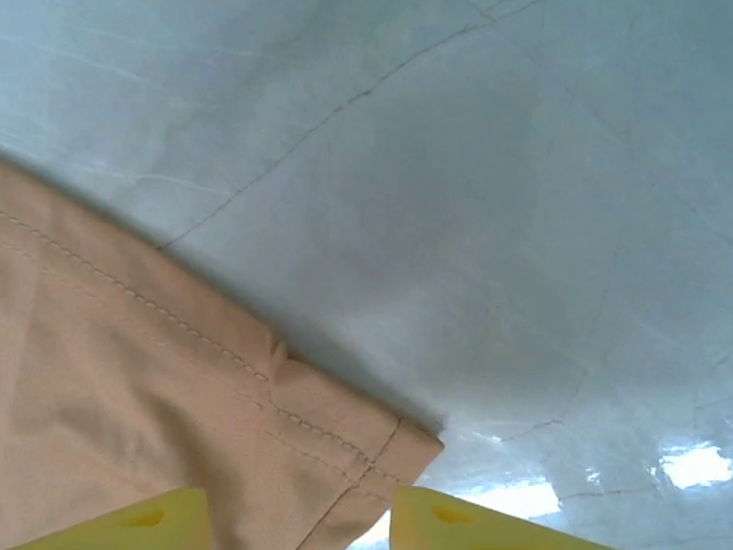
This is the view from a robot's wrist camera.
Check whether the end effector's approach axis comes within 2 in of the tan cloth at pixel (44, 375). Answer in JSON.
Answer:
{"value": false}
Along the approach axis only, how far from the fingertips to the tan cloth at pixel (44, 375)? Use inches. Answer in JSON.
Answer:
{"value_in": 1.8}
